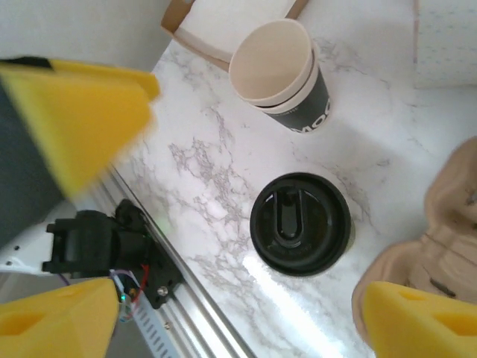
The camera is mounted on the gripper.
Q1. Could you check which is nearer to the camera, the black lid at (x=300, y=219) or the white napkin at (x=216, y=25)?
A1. black lid

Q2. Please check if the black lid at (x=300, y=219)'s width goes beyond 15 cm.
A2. No

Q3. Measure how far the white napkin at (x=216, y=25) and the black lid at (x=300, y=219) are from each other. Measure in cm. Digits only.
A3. 39.6

